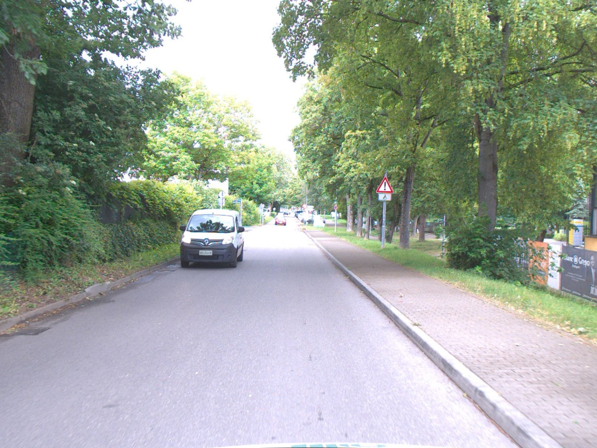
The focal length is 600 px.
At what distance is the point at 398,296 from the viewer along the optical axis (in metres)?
11.2

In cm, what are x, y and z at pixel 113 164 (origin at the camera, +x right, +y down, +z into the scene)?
(-393, -120, 1286)

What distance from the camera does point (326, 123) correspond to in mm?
42912

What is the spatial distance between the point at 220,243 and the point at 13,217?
8.58 m

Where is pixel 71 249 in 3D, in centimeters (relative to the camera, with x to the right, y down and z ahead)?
(-450, 47, 1200)

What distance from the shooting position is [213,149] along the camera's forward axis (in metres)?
55.7

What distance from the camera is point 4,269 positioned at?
10.5 metres

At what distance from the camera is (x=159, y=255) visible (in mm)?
19418

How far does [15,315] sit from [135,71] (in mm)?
7194

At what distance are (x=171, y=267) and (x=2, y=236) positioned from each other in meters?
10.1

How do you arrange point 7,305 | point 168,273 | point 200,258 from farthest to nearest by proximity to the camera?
point 200,258, point 168,273, point 7,305

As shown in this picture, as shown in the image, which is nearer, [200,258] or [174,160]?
[200,258]

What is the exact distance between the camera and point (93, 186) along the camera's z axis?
575 inches

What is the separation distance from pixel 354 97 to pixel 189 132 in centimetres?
2835

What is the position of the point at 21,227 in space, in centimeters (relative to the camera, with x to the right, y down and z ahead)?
(-490, 5, 1072)

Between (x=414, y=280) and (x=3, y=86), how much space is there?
9.56 metres

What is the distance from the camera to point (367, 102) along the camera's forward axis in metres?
26.4

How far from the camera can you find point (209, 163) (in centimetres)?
6045

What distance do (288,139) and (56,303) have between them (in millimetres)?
35022

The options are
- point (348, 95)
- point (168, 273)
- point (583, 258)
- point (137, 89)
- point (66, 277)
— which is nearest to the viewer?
point (66, 277)

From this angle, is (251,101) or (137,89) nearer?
(137,89)

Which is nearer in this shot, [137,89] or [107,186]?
[137,89]

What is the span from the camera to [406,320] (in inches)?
339
